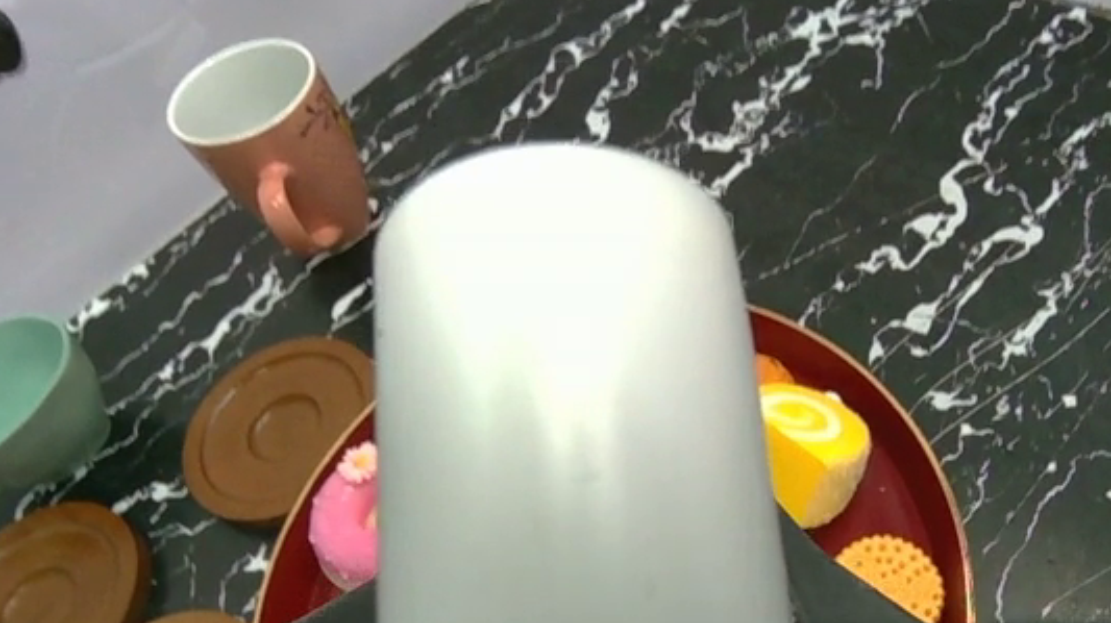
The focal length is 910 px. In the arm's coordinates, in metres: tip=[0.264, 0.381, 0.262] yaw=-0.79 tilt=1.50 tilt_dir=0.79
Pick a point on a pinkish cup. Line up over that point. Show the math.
Pinkish cup: pixel (280, 134)
Spot straight below the gripper: (627, 499)
Error right in the picture ≈ -0.215 m
Error up in the picture ≈ 0.302 m
Picture right, in the arm's axes = (cos(yaw), sin(yaw)) = (cos(-0.79), sin(-0.79)) = (0.704, -0.710)
Picture up, in the arm's axes = (-sin(yaw), cos(yaw)) = (0.710, 0.704)
Move = error right · picture right + error up · picture up = -0.215 · (0.704, -0.710) + 0.302 · (0.710, 0.704) = (0.063, 0.365) m
New position = tip + move = (0.264, 0.381) + (0.063, 0.365) = (0.327, 0.746) m
Length of the move = √(0.063² + 0.365²) = 0.370 m
Already lined up (within 0.02 m)? 0.370 ≥ 0.02, so no
